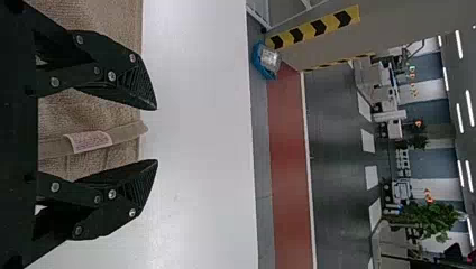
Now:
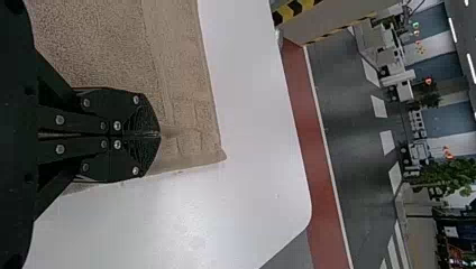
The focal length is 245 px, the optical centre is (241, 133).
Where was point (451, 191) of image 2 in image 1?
[428, 235]
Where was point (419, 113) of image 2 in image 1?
[406, 153]
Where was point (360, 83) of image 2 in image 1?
[352, 116]
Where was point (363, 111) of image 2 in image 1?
[351, 143]
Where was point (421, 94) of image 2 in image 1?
[410, 135]
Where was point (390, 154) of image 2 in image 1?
[372, 189]
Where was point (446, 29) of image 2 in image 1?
[440, 77]
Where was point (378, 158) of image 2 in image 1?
[361, 192]
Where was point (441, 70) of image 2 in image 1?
[432, 114]
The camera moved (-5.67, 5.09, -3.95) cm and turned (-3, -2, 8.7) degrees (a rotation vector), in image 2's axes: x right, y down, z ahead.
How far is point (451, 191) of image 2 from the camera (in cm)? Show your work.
In image 1: (428, 235)
Lens distortion: small
Corrected for the turn = (428, 235) rotated by (3, 2, -8.7) degrees = (451, 193)
Disparity in y = 193 - 191 = 2 px, too small to triangulate
Depth by eye ~ 681.9 cm
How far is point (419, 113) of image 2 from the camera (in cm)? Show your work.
In image 1: (406, 153)
Lens distortion: small
Corrected for the turn = (406, 153) rotated by (3, 2, -8.7) degrees = (419, 114)
Disparity in y = 114 - 113 = 1 px, too small to triangulate
Depth by eye ~ 1276.6 cm
